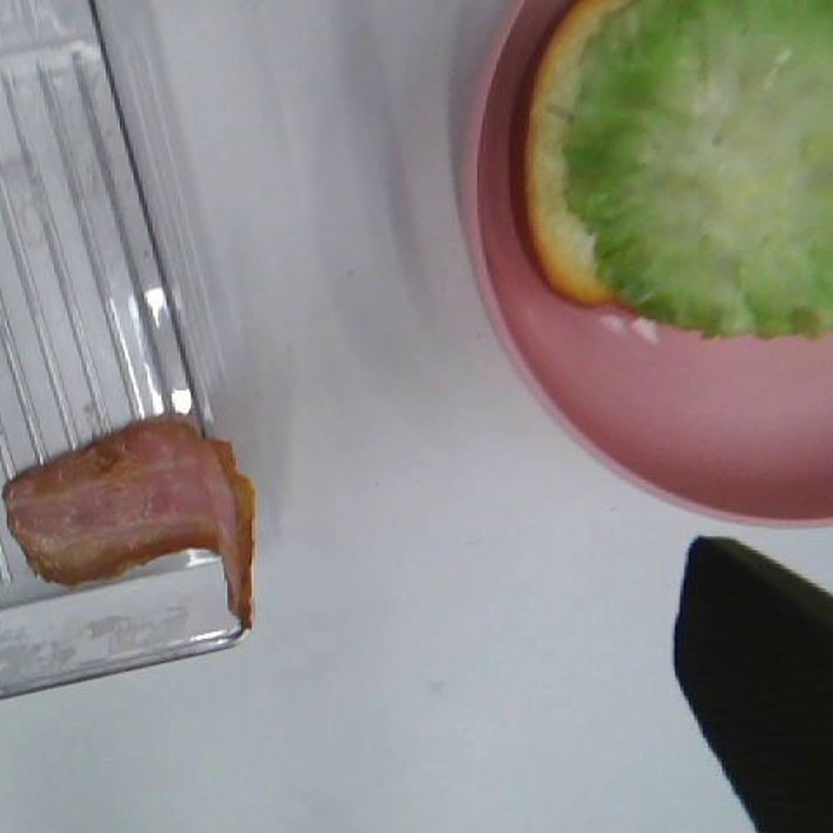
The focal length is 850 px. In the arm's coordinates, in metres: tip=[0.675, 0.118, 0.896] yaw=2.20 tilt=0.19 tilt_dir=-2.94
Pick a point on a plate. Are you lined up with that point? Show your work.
Plate: at (750, 429)
Where the gripper would land: (284, 382)
Offset right in the image ≈ 0.153 m
Offset up in the image ≈ -0.012 m
Image right, in the arm's axes = (cos(yaw), sin(yaw)) = (cos(2.20), sin(2.20)) = (-0.589, 0.808)
Image up, in the arm's axes = (-sin(yaw), cos(yaw)) = (-0.808, -0.589)
Move = offset right · image right + offset up · image up = 0.153 · (-0.589, 0.808) + (-0.012) · (-0.808, -0.589) = (-0.080, 0.131) m
New position = tip + move = (0.675, 0.118) + (-0.080, 0.131) = (0.595, 0.249) m
Length of the move = √((-0.080)² + 0.131²) = 0.153 m
Lined up (within 0.02 m)? 0.153 ≥ 0.02, so no
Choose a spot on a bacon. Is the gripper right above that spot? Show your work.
Bacon: at (153, 490)
Where the gripper would land: (284, 382)
Offset right in the image ≈ -0.041 m
Offset up in the image ≈ -0.033 m
Image right, in the arm's axes = (cos(yaw), sin(yaw)) = (cos(2.20), sin(2.20)) = (-0.589, 0.808)
Image up, in the arm's axes = (-sin(yaw), cos(yaw)) = (-0.808, -0.589)
Move = offset right · image right + offset up · image up = -0.041 · (-0.589, 0.808) + (-0.033) · (-0.808, -0.589) = (0.051, -0.014) m
New position = tip + move = (0.675, 0.118) + (0.051, -0.014) = (0.726, 0.104) m
Length of the move = √(0.051² + (-0.014)²) = 0.053 m
Lined up (within 0.02 m)? 0.053 ≥ 0.02, so no
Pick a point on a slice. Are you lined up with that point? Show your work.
Slice: at (708, 165)
Where the gripper would land: (284, 382)
Offset right in the image ≈ 0.120 m
Offset up in the image ≈ 0.070 m
Image right, in the arm's axes = (cos(yaw), sin(yaw)) = (cos(2.20), sin(2.20)) = (-0.589, 0.808)
Image up, in the arm's axes = (-sin(yaw), cos(yaw)) = (-0.808, -0.589)
Move = offset right · image right + offset up · image up = 0.120 · (-0.589, 0.808) + 0.070 · (-0.808, -0.589) = (-0.127, 0.056) m
New position = tip + move = (0.675, 0.118) + (-0.127, 0.056) = (0.548, 0.174) m
Length of the move = √((-0.127)² + 0.056²) = 0.139 m
Lined up (within 0.02 m)? 0.139 ≥ 0.02, so no
